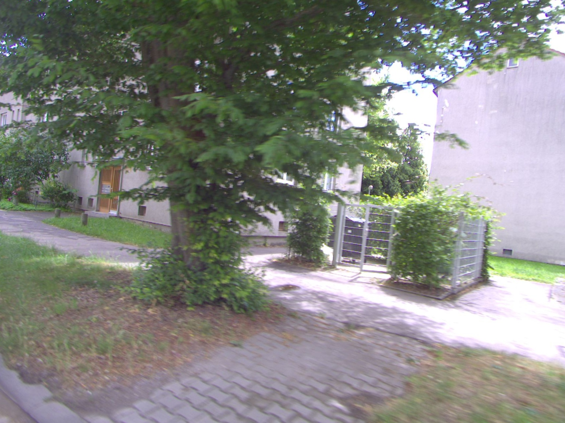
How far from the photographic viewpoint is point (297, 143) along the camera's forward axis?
2.79 metres

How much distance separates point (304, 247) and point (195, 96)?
715cm

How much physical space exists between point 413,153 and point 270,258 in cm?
608

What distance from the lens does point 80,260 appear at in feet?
21.0

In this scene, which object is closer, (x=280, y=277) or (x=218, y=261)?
(x=218, y=261)

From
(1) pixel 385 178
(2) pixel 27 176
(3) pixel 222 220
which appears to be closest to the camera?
(3) pixel 222 220

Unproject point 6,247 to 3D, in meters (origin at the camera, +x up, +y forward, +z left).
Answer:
(-0.62, 6.54, 4.96)

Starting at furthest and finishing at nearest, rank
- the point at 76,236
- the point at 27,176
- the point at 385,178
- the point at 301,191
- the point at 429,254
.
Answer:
the point at 385,178 → the point at 27,176 → the point at 76,236 → the point at 429,254 → the point at 301,191

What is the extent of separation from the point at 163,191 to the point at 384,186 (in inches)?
2223

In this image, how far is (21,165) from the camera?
54.5ft

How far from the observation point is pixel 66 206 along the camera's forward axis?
55.2 ft

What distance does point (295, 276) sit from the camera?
7577mm

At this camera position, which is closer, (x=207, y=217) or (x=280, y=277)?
(x=207, y=217)

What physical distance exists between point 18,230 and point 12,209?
248 inches

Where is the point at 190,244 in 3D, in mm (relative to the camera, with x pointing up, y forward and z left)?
(-399, 4457, 1158)

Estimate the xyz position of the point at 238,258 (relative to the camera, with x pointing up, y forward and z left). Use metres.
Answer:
(-0.58, 4.48, 0.55)

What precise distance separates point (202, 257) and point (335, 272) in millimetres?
4963

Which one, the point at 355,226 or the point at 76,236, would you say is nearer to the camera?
the point at 355,226

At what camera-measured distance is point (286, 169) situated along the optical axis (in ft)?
13.7

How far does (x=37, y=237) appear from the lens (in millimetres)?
9239

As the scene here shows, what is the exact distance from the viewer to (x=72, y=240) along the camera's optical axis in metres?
9.23

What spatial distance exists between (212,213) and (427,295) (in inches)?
190

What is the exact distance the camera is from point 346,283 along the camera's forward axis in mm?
7354
